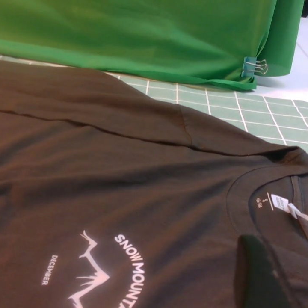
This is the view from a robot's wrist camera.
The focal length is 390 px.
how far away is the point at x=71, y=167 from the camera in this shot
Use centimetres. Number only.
40.9

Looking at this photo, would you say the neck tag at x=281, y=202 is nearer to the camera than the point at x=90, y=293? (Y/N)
N

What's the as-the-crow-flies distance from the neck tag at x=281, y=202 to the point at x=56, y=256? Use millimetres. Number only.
236

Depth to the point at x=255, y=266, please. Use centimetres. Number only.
9.2

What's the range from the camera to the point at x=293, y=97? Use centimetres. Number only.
63.2

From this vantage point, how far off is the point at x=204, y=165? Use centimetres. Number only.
44.2

